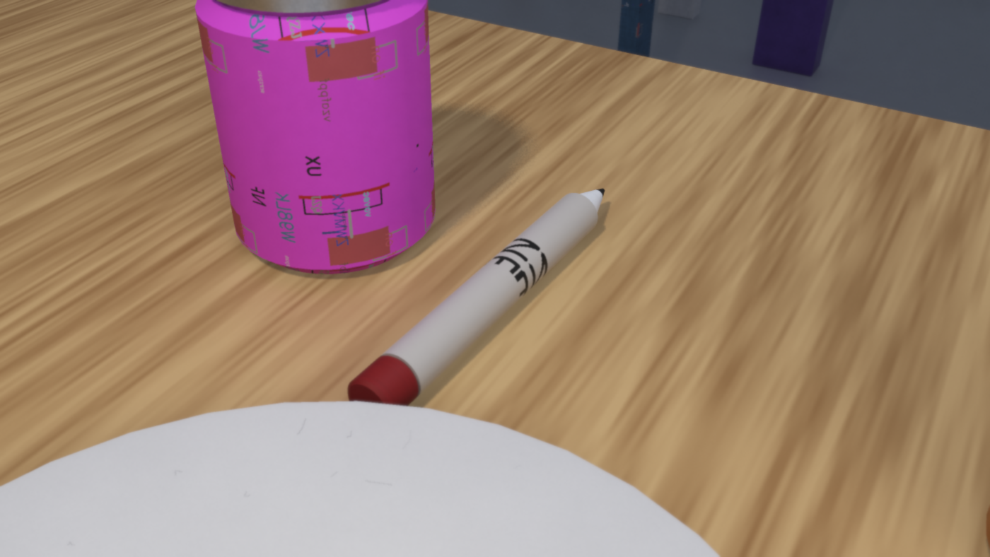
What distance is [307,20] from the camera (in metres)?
0.266

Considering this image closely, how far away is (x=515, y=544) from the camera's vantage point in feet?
0.704

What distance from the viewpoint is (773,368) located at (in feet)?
0.919

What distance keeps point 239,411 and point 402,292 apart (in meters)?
0.081

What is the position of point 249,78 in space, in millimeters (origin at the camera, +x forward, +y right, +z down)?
(275, -70, -57)

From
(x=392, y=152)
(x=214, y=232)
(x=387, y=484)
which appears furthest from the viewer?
(x=214, y=232)

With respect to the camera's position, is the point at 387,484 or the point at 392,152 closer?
the point at 387,484

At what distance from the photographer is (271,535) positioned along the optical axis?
22.0 centimetres

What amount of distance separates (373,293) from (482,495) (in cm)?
10.3

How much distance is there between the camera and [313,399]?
269 millimetres

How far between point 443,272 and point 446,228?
0.027 metres

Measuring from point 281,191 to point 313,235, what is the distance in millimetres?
17

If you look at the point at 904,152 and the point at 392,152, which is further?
the point at 904,152

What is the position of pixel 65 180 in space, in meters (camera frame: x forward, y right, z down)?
(0.368, -0.166, -0.038)

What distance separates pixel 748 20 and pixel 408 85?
2.747 metres

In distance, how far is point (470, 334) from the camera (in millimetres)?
277

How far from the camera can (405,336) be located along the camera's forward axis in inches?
10.59

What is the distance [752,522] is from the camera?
0.233 metres

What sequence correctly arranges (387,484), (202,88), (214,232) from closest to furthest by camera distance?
(387,484) < (214,232) < (202,88)

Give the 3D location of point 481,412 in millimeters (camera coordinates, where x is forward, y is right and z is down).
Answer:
(264, -4, 37)

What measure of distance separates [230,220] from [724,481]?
7.82 inches

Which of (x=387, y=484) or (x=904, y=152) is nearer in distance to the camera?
(x=387, y=484)

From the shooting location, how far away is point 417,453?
0.767ft
